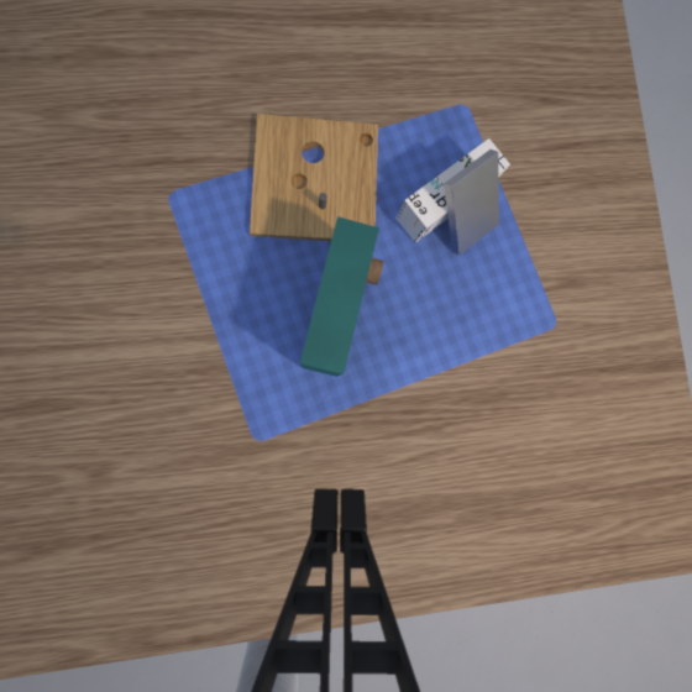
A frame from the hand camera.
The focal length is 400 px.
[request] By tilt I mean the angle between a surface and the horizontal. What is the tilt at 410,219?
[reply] Approximately 89°
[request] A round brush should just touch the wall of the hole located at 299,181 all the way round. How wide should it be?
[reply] Approximately 2.0 centimeters
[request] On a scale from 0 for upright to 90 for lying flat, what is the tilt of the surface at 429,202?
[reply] Approximately 90°
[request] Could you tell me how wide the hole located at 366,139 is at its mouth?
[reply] Approximately 1.7 centimeters
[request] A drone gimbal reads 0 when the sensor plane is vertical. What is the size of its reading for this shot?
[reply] Approximately 82°
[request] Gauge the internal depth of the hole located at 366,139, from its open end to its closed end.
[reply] Approximately 0.7 centimeters
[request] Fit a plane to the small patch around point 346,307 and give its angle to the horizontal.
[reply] Approximately 0°
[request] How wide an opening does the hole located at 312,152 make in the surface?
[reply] Approximately 2.8 centimeters
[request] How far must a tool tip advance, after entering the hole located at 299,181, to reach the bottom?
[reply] Approximately 0.8 centimeters
